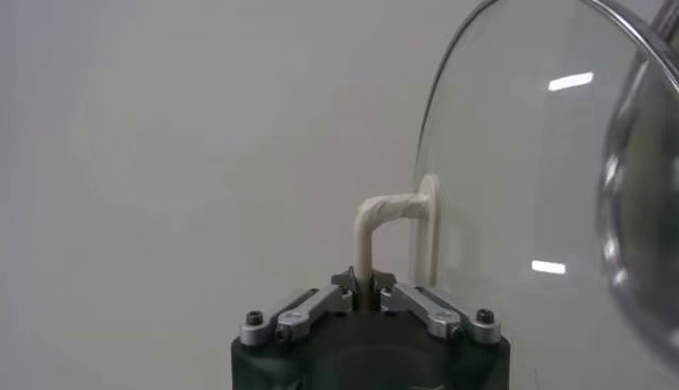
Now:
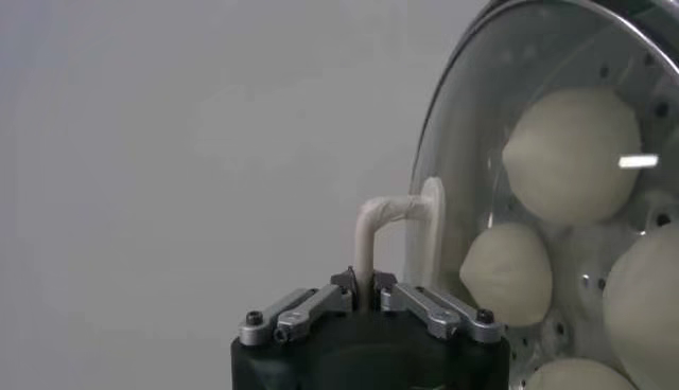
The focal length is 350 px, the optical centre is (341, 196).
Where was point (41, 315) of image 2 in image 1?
[222, 204]
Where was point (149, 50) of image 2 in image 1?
[342, 0]
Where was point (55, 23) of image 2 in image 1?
out of view
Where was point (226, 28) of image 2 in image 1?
out of view
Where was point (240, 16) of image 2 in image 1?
out of view
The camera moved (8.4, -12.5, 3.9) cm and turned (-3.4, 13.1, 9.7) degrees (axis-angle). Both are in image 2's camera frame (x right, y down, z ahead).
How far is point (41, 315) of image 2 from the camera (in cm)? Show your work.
Match in image 1: (222, 204)
Lens distortion: small
Corrected for the turn = (222, 204) rotated by (3.4, -13.1, -9.7) degrees = (126, 212)
Disparity in y = 212 - 315 = -103 px
Pixels from centre = 212 - 196 = 16 px
Depth = (focal length * move down - pixels from centre * move ahead) / disparity = (350 * (-12.5) - 16 * 3.9) / (-103) = (-4375 - 62.4) / (-103) = -4437.4 / (-103) = 43.1 cm
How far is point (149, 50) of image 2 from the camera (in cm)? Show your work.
Match in image 1: (342, 0)
Lens distortion: small
Corrected for the turn = (342, 0) rotated by (3.4, -13.1, -9.7) degrees = (221, -27)
Disparity in y = -27 - 50 = -77 px
Pixels from centre = -27 - 196 = -223 px
Depth = (focal length * move down - pixels from centre * move ahead) / disparity = (350 * (-12.5) - (-223) * 3.9) / (-77) = (-4375 - (-869.7)) / (-77) = -3505.3 / (-77) = 45.5 cm
